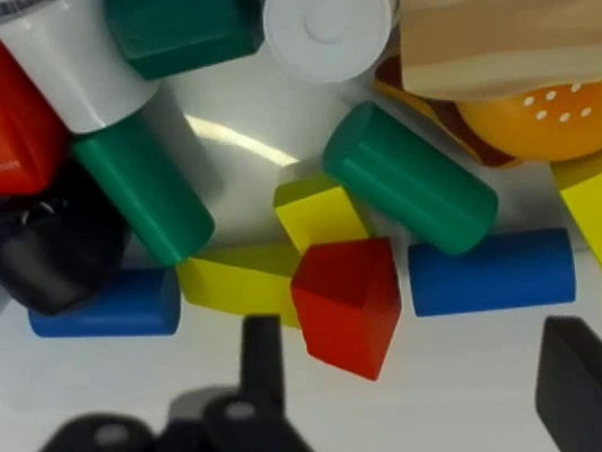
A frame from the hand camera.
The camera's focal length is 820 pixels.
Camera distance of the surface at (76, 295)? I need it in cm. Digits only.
28.9
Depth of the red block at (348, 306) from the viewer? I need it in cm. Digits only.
28.7
